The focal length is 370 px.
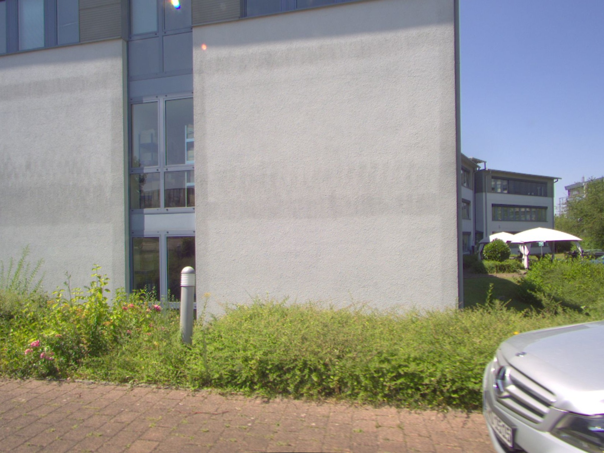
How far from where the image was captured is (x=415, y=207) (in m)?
7.68

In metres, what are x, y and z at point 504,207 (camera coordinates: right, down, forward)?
(24.62, -2.23, 45.66)

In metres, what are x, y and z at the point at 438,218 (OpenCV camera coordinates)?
(2.75, -0.15, 7.58)

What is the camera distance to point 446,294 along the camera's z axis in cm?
749

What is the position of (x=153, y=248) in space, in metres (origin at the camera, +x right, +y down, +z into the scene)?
(-4.15, 0.59, 10.20)

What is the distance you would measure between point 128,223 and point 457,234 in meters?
7.62

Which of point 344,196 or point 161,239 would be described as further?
point 161,239

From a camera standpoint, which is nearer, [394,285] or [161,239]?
[394,285]

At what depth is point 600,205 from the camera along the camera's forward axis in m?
39.5

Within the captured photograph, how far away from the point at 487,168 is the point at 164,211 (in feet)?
140

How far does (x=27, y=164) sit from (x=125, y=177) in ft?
9.81

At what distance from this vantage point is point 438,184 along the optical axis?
24.9 feet

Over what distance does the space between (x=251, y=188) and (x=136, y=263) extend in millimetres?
3751

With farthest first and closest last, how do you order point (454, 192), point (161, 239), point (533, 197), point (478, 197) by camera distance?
point (533, 197) → point (478, 197) → point (161, 239) → point (454, 192)

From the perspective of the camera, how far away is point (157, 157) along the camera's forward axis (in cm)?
974

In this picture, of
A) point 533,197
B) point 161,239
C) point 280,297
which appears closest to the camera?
point 280,297

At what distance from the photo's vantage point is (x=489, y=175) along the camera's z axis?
44042mm

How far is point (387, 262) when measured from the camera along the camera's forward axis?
25.5 feet

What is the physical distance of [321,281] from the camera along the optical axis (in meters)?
8.02

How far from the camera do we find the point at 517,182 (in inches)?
1856

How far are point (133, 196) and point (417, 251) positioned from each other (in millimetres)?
7011

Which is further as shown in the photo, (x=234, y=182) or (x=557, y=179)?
(x=557, y=179)

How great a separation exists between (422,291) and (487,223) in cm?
4076
